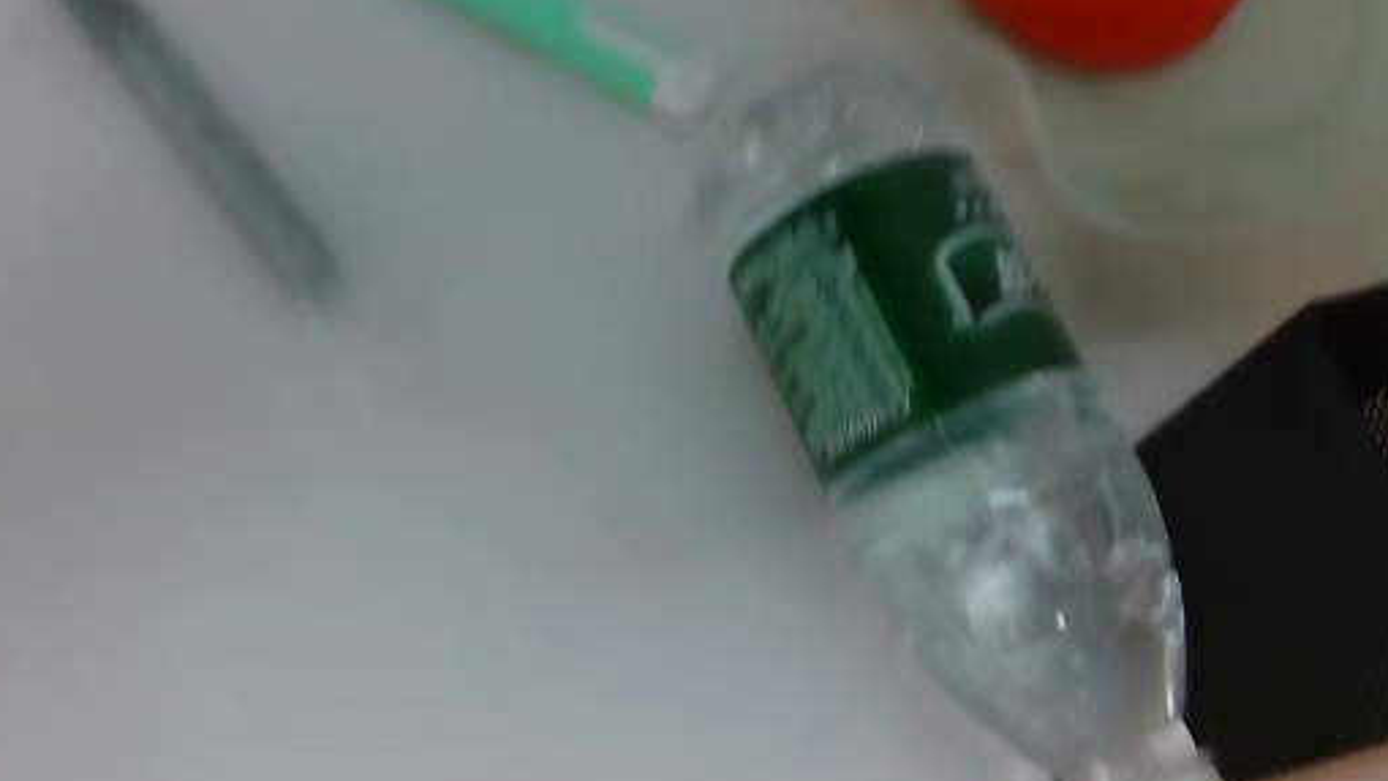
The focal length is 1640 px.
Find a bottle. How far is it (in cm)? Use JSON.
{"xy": [943, 469], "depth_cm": 31.4}
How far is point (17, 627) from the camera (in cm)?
33.9
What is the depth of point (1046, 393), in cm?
31.8
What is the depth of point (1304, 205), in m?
0.408
